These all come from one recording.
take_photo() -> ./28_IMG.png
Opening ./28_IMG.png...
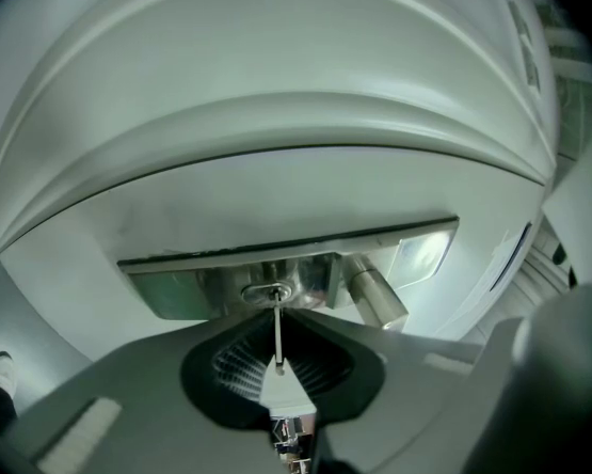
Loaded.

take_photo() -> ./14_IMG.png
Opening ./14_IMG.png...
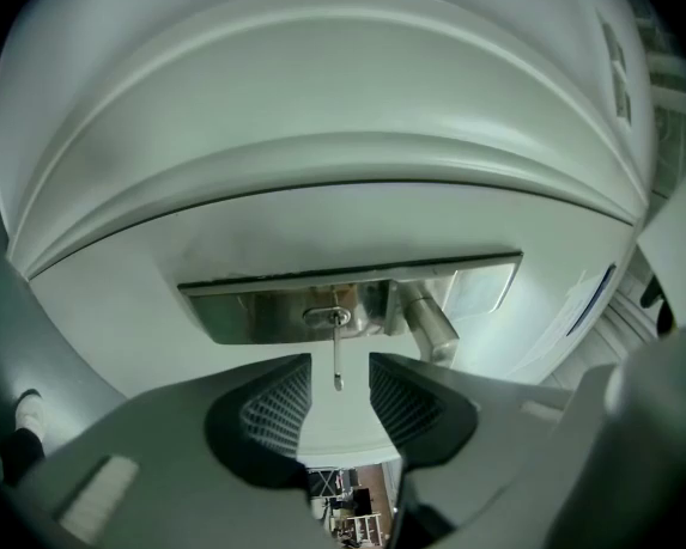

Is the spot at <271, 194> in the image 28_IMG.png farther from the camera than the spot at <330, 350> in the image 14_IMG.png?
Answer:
No
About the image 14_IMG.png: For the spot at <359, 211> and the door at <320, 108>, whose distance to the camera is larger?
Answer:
The spot at <359, 211>
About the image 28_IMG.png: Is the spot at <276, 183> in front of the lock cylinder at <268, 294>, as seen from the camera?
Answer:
Yes
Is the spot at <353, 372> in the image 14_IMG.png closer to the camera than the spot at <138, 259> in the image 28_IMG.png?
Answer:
No
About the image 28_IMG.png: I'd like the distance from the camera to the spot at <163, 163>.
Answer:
2.7 inches
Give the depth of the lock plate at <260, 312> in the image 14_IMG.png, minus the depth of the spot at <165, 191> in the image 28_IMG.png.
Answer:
2.2 inches
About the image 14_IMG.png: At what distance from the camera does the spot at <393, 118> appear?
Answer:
3.1 inches
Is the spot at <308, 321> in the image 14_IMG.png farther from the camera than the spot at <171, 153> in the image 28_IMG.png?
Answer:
Yes
